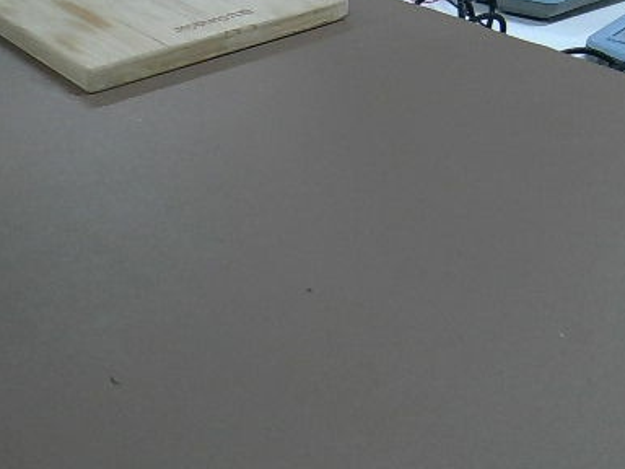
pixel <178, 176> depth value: 403 mm
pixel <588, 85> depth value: 534 mm
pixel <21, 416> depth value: 261 mm
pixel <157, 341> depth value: 297 mm
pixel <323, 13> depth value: 596 mm
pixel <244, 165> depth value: 417 mm
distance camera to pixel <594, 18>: 970 mm
